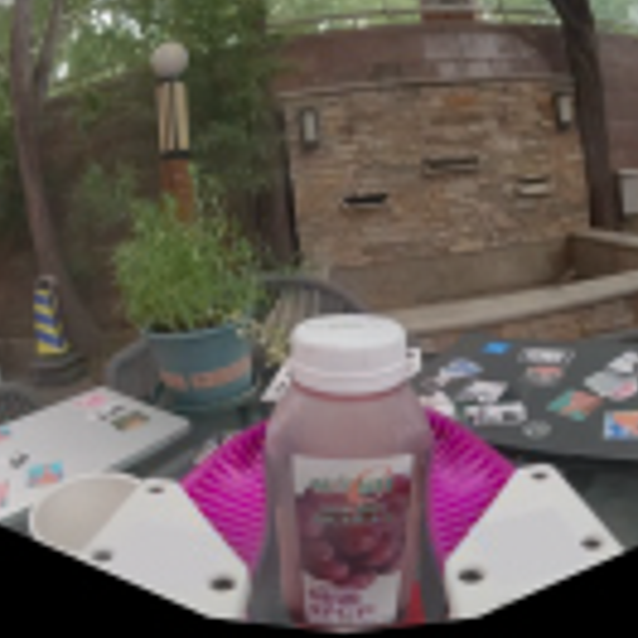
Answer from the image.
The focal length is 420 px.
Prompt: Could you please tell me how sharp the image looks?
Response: Rather blurry and low resolution.

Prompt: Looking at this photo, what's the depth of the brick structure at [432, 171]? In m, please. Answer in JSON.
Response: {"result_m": 2.83}

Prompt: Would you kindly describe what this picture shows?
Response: A bottle with a white cap and a fruit label stands between magenta gripper fingers, with sticker-covered laptops, a potted plant and a stone wall behind it outdoors.

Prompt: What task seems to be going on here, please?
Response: A gripper appears to be picking up or placing a bottle at an outdoor table.

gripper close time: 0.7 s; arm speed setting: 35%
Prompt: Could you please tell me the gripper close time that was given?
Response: The gripper close time is 0.7 s.

